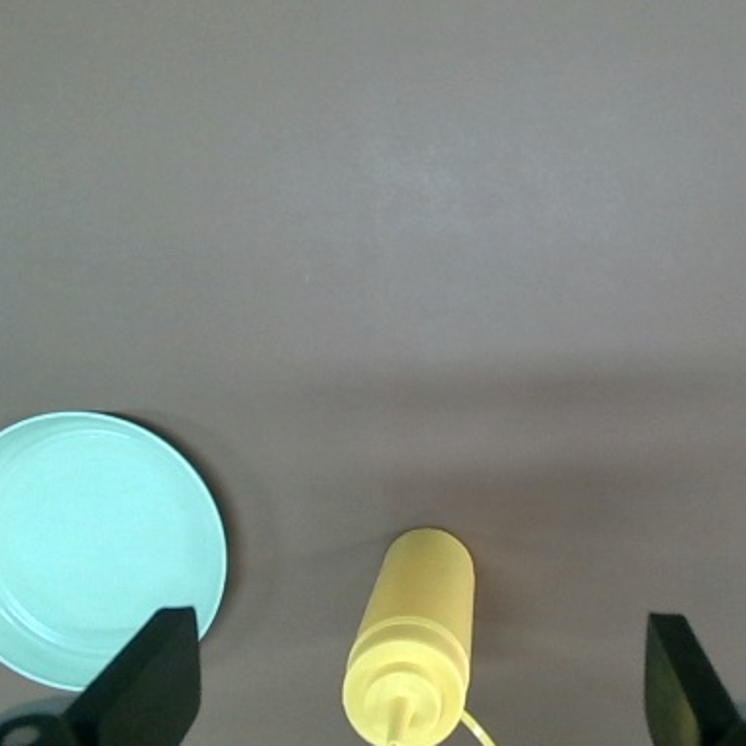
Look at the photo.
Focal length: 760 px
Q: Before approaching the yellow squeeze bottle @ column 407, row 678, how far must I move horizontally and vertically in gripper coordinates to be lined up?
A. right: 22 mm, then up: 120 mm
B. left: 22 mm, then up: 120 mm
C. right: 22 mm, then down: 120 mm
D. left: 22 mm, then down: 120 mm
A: D.
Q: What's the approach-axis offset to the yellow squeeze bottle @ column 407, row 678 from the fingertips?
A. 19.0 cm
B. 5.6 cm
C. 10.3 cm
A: A.
